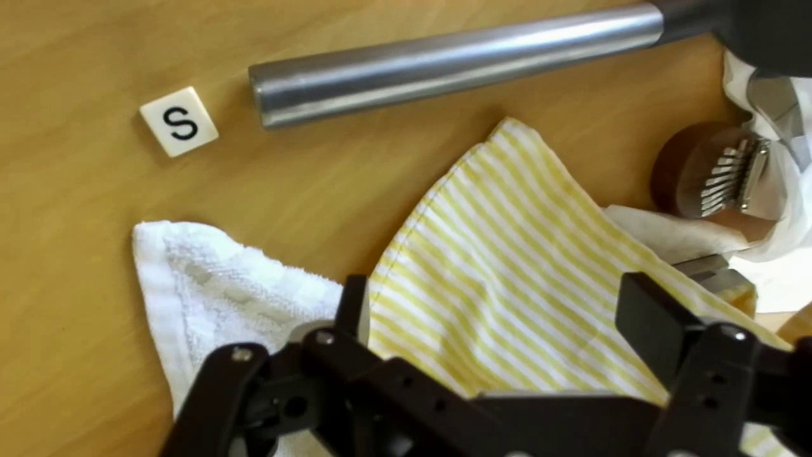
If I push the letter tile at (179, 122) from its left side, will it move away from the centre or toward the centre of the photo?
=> toward the centre
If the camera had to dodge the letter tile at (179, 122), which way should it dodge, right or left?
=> right
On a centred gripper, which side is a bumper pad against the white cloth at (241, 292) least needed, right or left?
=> right
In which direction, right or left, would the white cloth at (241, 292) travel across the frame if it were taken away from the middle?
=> left
